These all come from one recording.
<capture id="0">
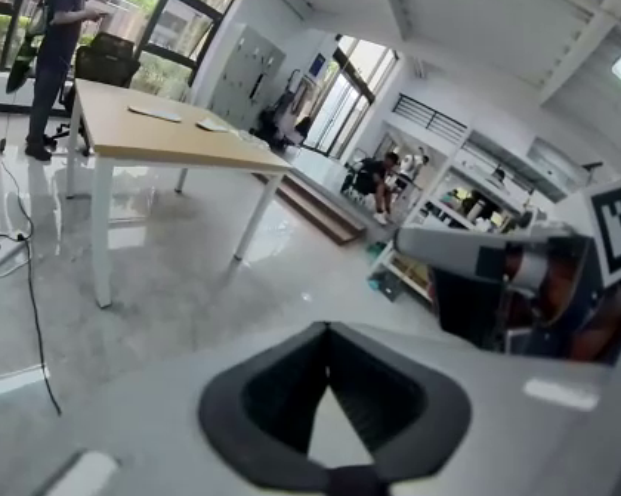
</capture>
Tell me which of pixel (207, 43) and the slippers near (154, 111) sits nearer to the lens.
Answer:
slippers near (154, 111)
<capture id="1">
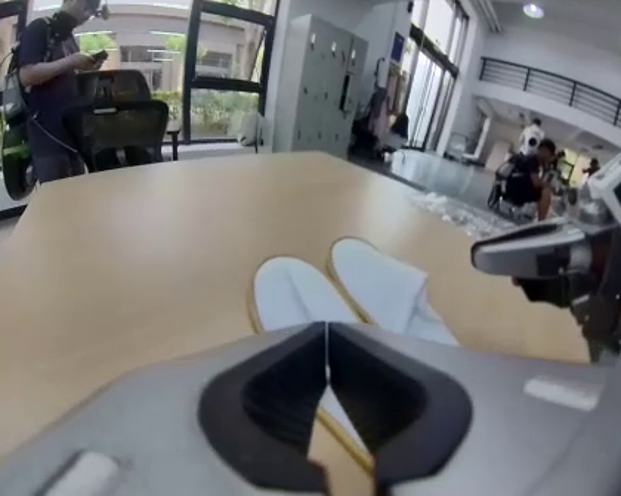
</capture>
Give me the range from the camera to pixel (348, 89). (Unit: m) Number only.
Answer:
2.10
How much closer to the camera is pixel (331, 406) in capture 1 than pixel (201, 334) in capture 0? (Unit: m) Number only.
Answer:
0.81
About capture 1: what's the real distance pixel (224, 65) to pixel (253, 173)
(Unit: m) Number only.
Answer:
2.32
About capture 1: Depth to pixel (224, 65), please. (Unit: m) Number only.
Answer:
1.86
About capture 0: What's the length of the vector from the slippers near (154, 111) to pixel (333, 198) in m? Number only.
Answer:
2.67
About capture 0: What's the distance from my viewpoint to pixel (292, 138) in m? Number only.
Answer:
4.26
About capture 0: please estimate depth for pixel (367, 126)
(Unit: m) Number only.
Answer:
6.74
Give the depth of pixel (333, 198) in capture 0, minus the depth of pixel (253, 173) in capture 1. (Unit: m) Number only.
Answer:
2.67
